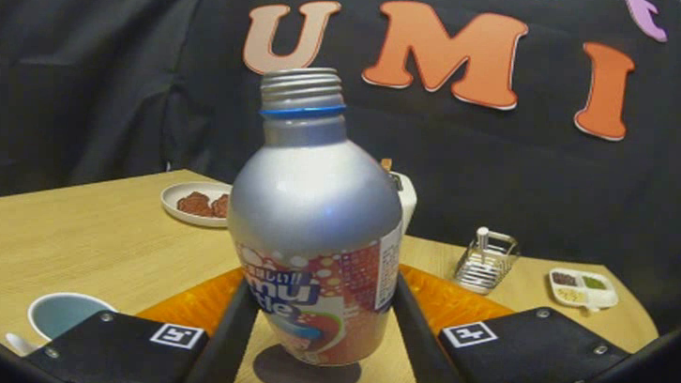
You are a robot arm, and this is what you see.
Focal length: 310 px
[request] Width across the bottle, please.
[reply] about 61 mm
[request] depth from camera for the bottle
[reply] about 94 mm
